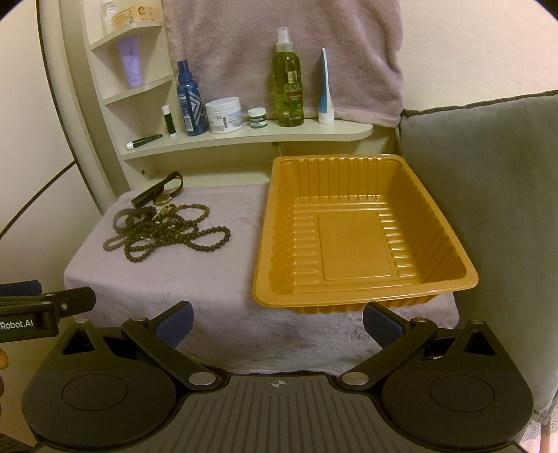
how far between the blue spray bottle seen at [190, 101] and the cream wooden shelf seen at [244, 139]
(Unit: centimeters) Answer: 12.6 cm
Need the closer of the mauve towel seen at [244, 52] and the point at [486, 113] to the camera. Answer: the point at [486, 113]
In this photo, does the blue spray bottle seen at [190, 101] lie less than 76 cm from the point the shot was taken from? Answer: yes
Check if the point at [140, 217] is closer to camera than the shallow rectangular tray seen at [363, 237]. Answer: no
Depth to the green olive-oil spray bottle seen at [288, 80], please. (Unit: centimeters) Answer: 35.9 cm
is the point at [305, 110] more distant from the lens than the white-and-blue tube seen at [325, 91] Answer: yes
